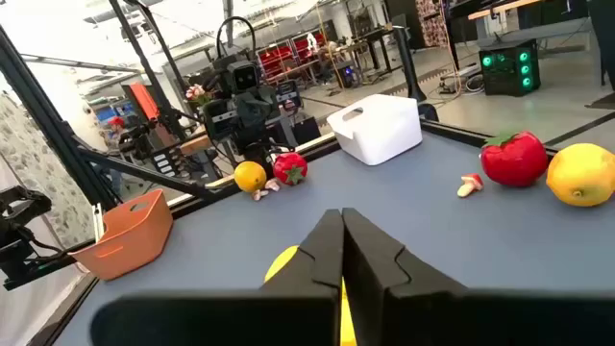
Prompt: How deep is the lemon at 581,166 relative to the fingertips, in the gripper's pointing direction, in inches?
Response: 7.4 inches

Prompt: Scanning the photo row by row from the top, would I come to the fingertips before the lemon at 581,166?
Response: no

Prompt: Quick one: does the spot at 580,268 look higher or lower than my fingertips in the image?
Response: lower

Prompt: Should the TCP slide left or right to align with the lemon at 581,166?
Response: right

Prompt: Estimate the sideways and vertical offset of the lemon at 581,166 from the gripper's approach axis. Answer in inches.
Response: right: 10.0 inches / down: 1.8 inches

